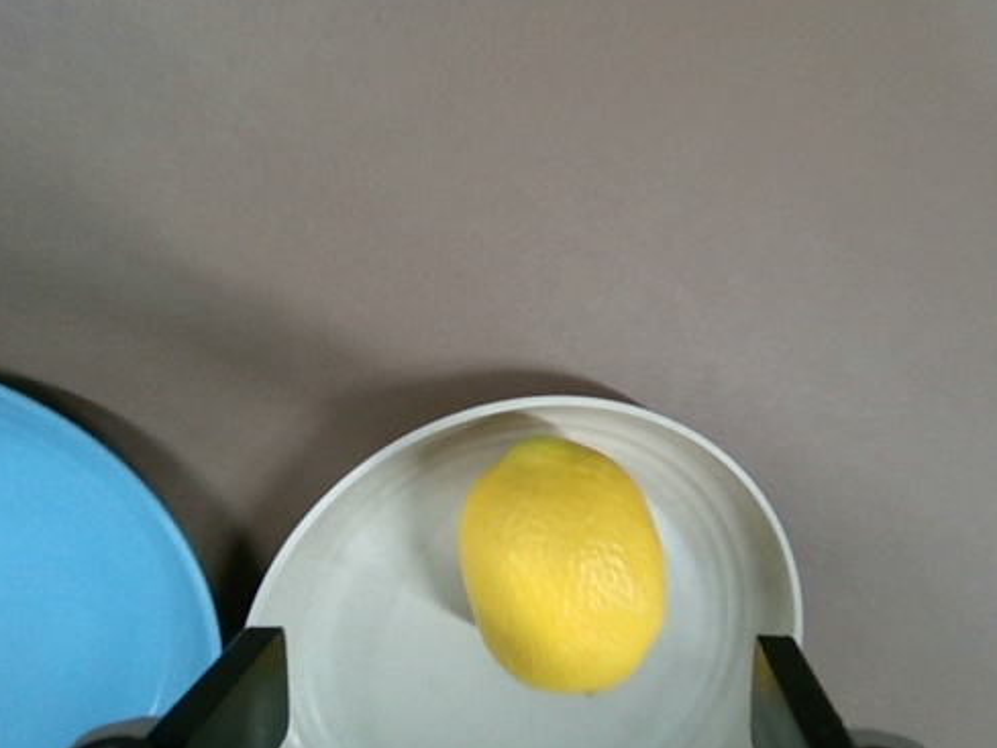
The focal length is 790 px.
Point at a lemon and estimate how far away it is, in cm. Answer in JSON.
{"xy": [561, 565], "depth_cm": 23.5}
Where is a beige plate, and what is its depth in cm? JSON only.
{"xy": [363, 742], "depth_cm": 27.8}
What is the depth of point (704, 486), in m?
0.289
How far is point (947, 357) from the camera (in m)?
0.327
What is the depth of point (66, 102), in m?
0.233
